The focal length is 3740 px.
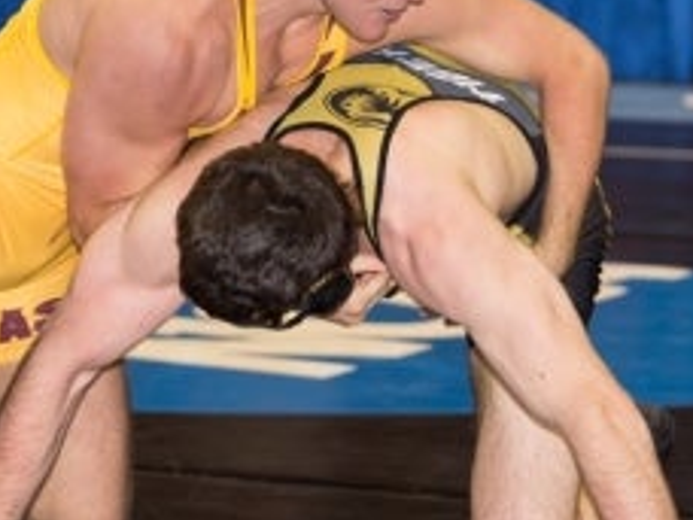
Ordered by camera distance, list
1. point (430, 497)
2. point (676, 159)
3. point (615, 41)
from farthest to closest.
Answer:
point (615, 41)
point (676, 159)
point (430, 497)

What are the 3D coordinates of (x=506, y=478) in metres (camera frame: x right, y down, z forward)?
(0.26, 0.36, 6.19)

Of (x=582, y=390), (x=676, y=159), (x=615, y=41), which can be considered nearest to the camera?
(x=582, y=390)

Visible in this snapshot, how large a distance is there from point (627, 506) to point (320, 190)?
2.21 ft

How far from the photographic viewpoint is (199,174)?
545cm

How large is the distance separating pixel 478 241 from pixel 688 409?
8.08ft

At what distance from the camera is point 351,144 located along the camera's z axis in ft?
18.5

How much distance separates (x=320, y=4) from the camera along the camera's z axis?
19.8 feet

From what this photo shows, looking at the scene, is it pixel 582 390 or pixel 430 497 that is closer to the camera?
pixel 582 390

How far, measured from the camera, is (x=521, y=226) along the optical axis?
636 cm

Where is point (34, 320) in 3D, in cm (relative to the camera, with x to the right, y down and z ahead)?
(-55, 11, 660)

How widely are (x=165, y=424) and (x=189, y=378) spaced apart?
59 cm

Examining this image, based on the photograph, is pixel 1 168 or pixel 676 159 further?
pixel 676 159

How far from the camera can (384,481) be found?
7026mm

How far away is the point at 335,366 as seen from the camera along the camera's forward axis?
8408 mm

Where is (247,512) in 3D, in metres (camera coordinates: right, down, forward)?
(-0.18, 0.45, 6.72)

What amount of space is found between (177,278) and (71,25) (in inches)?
30.8

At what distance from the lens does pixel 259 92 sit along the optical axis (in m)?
6.15

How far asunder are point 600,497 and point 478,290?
1.15 feet

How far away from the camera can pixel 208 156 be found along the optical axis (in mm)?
5778

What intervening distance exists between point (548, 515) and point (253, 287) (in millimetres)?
1133

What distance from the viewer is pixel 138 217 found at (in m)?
5.69

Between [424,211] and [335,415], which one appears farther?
[335,415]
